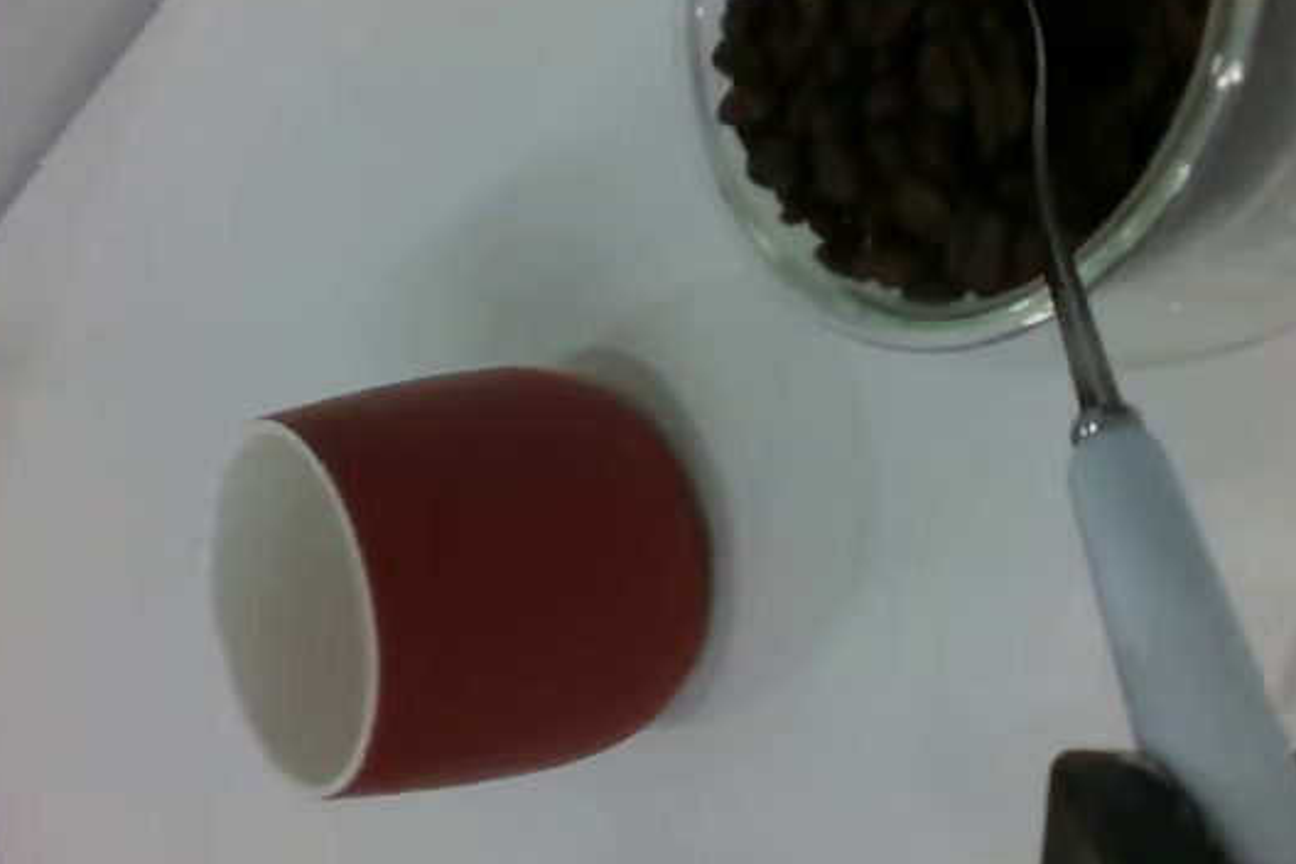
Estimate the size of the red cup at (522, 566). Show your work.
True span ≈ 11.1 cm
Edges: (216, 627), (703, 530)
Span in pixels = √((703 − 216)² + (627 − 530)²) = 497 px
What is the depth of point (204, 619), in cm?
57.1
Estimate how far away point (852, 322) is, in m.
0.193
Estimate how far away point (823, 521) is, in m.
0.308
